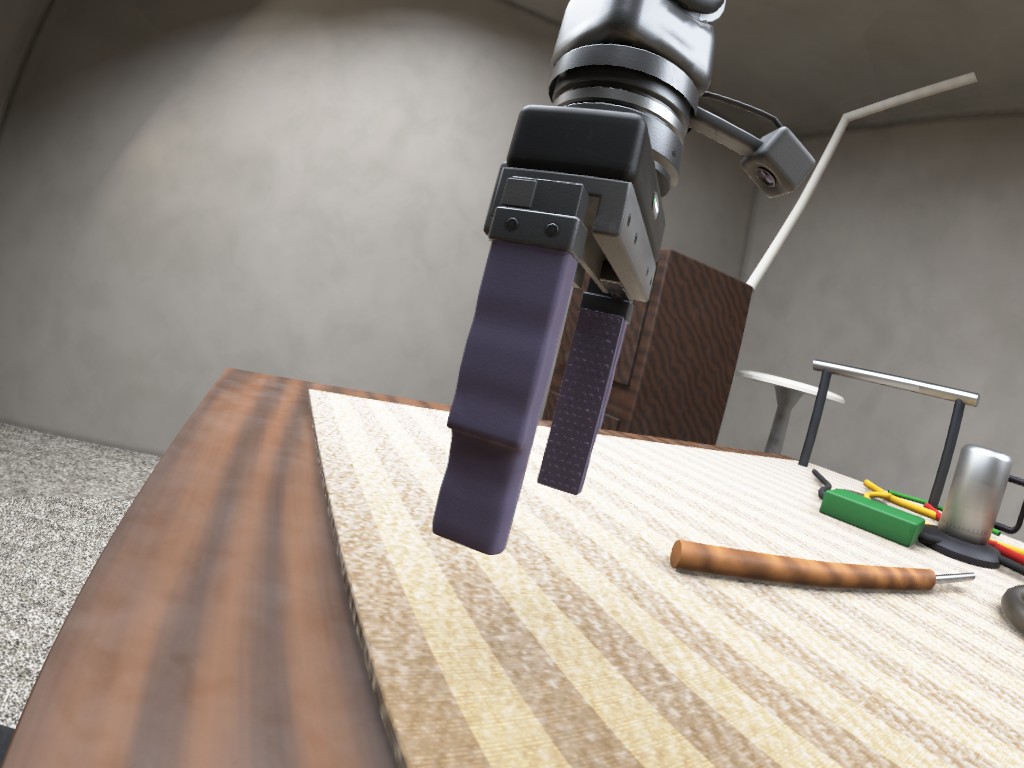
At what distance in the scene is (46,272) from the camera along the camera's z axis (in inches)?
62.82

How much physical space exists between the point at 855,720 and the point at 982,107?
9.887ft

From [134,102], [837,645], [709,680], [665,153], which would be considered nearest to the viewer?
[665,153]

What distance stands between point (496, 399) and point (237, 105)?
2.399 metres

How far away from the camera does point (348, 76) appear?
1.999 metres

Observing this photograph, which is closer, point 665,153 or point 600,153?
point 600,153

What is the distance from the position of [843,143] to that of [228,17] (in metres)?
3.390

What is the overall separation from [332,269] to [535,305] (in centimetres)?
221.7

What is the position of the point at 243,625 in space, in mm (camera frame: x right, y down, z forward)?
(-120, 108, 193)

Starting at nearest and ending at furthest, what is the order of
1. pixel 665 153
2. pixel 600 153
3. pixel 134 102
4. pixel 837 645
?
pixel 600 153, pixel 665 153, pixel 837 645, pixel 134 102

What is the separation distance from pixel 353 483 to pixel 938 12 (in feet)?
8.371

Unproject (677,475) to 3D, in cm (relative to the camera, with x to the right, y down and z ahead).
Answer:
(23.4, 12.9, 69.9)

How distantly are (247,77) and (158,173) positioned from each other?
0.577m

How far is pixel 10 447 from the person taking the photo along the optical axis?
1.431 metres

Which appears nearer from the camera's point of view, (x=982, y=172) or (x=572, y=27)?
(x=572, y=27)

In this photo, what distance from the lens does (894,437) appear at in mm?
2055

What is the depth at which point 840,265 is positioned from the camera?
2.465 metres

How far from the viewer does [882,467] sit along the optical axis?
2089mm

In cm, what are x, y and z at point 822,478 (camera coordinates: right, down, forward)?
(60.8, 18.5, 87.9)

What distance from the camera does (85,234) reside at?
165.2 cm

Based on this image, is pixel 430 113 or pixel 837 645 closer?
pixel 837 645

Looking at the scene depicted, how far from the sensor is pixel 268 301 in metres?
2.070

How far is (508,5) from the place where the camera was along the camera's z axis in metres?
2.210
